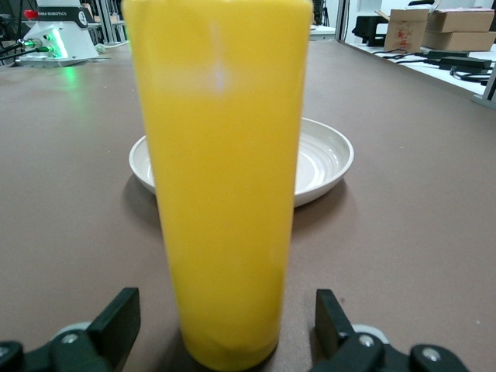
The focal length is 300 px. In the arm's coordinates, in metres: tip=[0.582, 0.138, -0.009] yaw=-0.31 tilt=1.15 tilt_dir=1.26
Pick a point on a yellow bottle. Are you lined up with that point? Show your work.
Yellow bottle: pixel (219, 63)
Going straight down, the gripper lands at: (230, 296)
Error right in the image ~ 0.006 m, ignoring height (the point only appears left of the landing spot because of the viewpoint)
Error up in the image ~ -0.043 m, ignoring height (the point only appears above the landing spot because of the viewpoint)
Image right, in the arm's axes = (cos(yaw), sin(yaw)) = (cos(-0.31), sin(-0.31)) = (0.952, -0.305)
Image up, in the arm's axes = (-sin(yaw), cos(yaw)) = (0.305, 0.952)
Move = error right * image right + error up * image up = 0.006 * (0.952, -0.305) + (-0.043) * (0.305, 0.952) = (-0.007, -0.043) m
Goal = tip + move = (0.582, 0.138) + (-0.007, -0.043) = (0.575, 0.095) m
Distance to move = sqrt((-0.007)**2 + (-0.043)**2) = 0.044 m
Lined up (within 0.02 m)? 0.044 >= 0.02, so no
